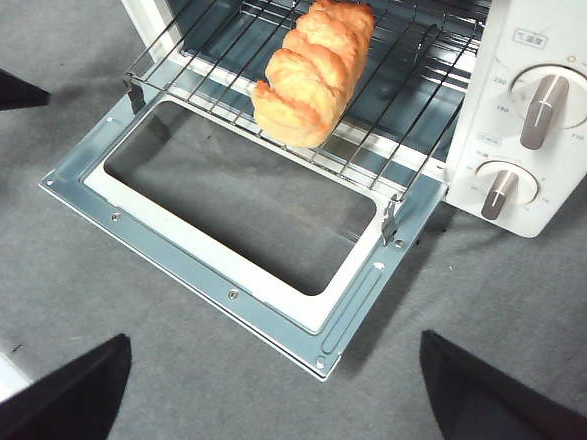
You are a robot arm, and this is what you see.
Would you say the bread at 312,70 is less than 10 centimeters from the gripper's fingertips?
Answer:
No.
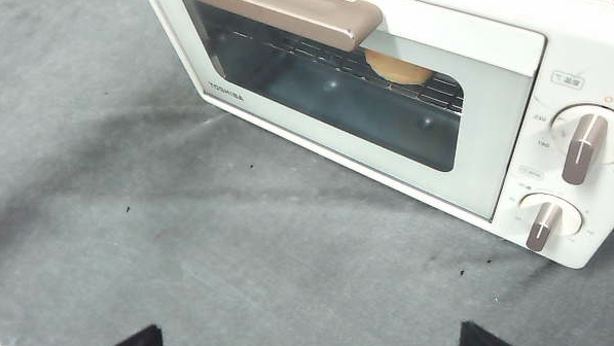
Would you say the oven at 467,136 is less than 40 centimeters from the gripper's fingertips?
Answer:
Yes.
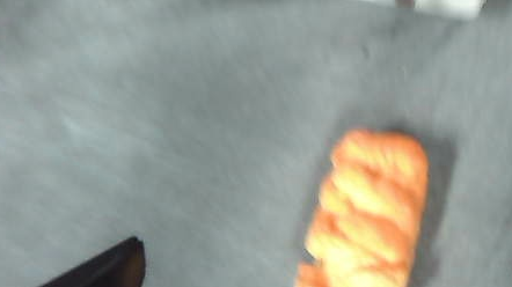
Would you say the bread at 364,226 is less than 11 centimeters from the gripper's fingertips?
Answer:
No.
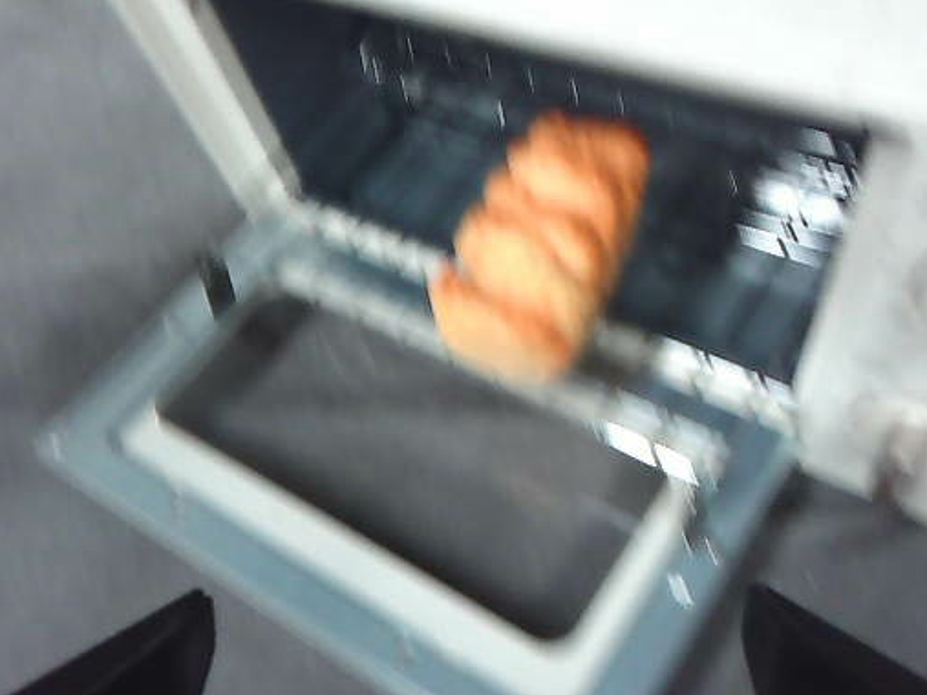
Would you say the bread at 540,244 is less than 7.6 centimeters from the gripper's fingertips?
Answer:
No.
